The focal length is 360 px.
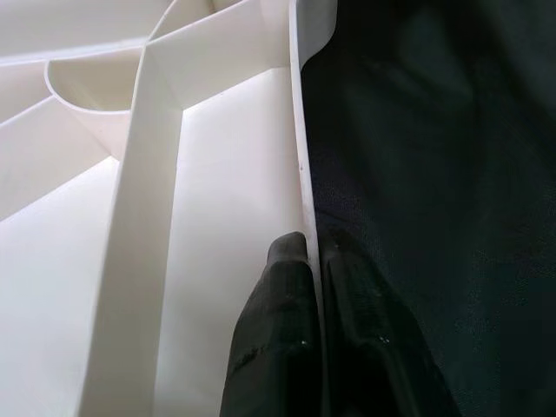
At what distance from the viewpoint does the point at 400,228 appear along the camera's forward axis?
0.535ft

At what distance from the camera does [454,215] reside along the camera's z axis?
0.16m

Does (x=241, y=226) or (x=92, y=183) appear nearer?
(x=241, y=226)

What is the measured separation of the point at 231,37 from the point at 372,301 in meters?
0.14

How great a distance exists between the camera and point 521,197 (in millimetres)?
163

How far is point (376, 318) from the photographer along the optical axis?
0.198 feet

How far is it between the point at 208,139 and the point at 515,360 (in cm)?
15.9

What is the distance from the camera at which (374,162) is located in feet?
0.60

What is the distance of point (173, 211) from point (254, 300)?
9.8cm

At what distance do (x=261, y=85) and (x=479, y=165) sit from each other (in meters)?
0.12

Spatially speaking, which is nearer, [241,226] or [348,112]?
[241,226]

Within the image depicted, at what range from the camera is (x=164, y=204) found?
15.0 cm

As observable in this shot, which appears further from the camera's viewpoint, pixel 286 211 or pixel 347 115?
pixel 347 115

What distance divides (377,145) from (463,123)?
0.05 metres

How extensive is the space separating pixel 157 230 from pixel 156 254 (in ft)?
0.03

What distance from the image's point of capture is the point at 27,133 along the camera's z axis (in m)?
0.16

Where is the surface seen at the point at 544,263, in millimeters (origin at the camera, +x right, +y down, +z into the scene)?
(112, 23, 147)

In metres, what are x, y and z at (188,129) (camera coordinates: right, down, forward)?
(-0.046, -0.040, 0.177)

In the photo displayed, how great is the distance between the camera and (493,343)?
13.7 cm

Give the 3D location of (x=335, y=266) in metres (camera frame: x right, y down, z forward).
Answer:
(0.011, 0.011, 0.072)

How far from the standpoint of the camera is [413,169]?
17.7cm
